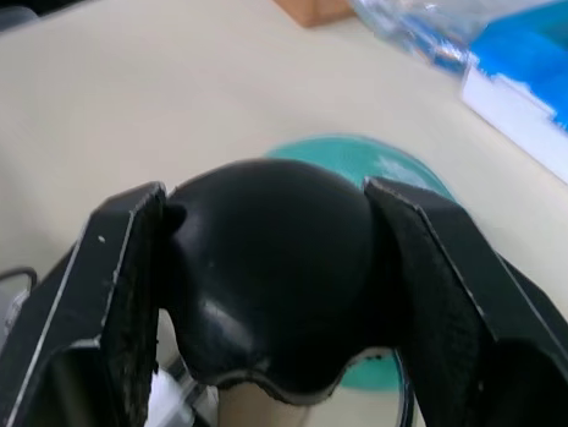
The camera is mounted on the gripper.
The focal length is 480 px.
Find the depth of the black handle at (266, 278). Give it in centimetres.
7.3
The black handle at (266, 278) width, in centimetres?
4.0
